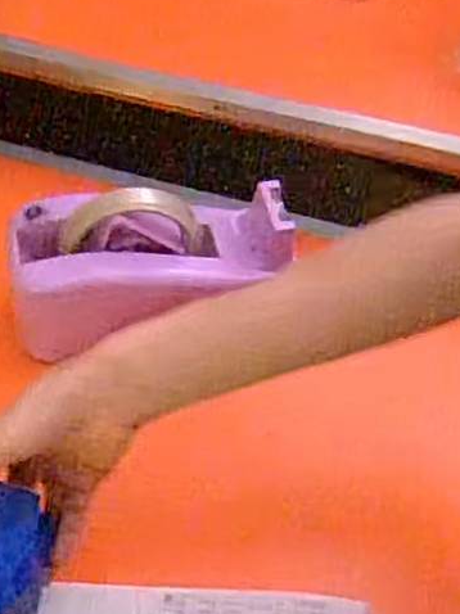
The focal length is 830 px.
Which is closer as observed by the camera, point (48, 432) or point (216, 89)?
point (48, 432)

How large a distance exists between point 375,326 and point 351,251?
0.132 feet

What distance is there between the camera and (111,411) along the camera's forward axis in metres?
0.41

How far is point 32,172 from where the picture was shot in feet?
2.21

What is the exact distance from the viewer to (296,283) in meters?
0.42

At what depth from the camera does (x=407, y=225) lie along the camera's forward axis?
0.41 metres

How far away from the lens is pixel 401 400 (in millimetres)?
574

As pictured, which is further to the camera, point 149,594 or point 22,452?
point 149,594

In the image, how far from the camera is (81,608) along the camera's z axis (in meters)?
0.48

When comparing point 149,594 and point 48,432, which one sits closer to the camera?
point 48,432

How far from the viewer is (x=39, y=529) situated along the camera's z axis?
43.1cm

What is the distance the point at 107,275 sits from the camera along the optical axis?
52.4 cm

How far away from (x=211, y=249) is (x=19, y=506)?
0.22 meters

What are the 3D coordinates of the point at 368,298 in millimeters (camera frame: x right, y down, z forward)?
(67, -5, 421)

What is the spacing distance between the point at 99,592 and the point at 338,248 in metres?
0.24

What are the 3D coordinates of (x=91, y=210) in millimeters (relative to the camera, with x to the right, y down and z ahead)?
(-87, -61, 515)

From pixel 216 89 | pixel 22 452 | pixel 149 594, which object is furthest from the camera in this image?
pixel 216 89

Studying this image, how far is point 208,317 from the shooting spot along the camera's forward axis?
0.41 metres

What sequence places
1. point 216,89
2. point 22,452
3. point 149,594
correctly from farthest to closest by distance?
1. point 216,89
2. point 149,594
3. point 22,452

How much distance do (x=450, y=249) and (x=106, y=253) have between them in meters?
0.21

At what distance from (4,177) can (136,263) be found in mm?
205

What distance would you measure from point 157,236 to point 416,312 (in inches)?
7.17

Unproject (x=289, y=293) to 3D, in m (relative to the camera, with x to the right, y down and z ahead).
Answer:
(0.029, -0.007, 0.417)
